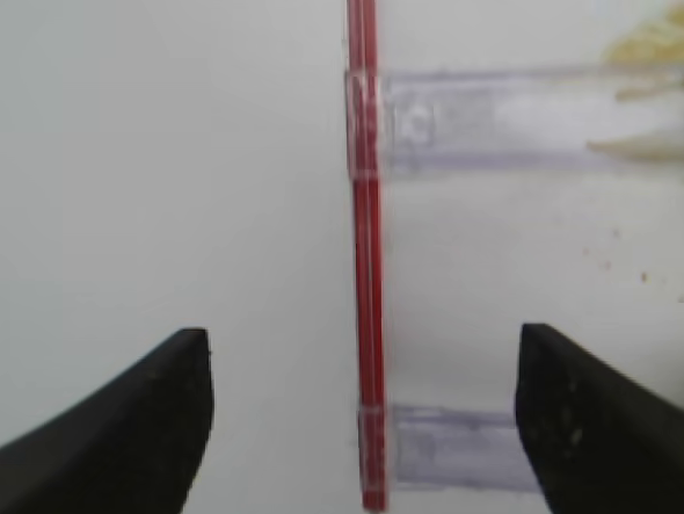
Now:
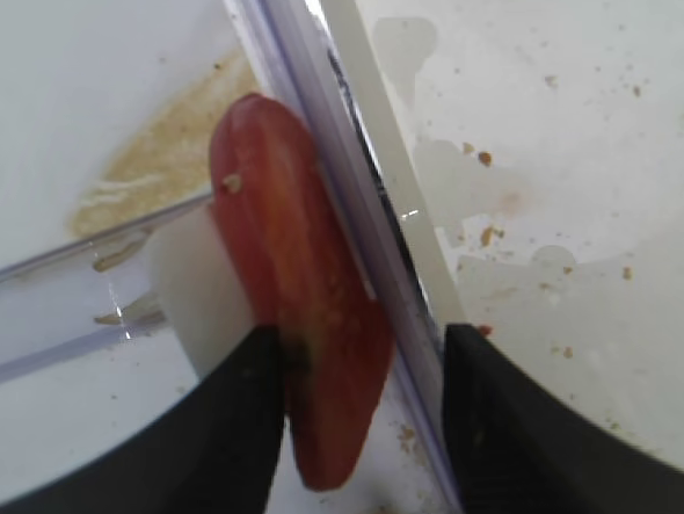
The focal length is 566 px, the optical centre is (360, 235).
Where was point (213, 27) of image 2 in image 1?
out of view
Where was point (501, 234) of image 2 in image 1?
out of view
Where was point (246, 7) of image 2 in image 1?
out of view
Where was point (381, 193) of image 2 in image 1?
out of view
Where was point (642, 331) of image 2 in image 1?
out of view
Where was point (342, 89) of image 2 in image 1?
out of view
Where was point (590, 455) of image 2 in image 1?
on the gripper
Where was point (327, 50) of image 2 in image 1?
out of view
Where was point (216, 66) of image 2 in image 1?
out of view
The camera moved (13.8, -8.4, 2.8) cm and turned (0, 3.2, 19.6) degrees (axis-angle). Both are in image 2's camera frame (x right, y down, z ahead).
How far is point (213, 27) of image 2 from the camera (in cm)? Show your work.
In image 1: out of view, so can't triangulate
Depth by eye ≈ 15.6 cm
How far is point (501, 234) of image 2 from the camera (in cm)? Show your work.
In image 1: out of view, so can't triangulate
Depth by eye ≈ 17.1 cm
